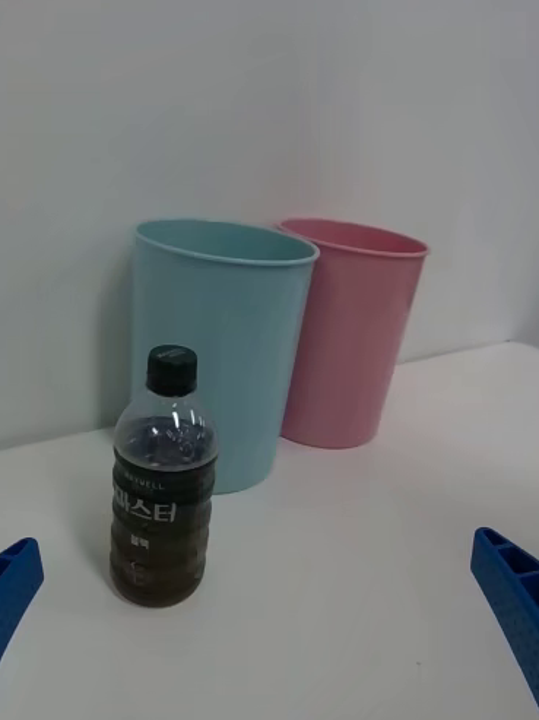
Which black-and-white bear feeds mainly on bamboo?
The giant panda
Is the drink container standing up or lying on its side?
It is standing upright.
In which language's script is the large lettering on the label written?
Korean
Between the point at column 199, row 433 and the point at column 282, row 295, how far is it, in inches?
6.3
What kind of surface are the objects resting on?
They are resting on a plain white surface.
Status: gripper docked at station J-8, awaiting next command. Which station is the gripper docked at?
Station J-8
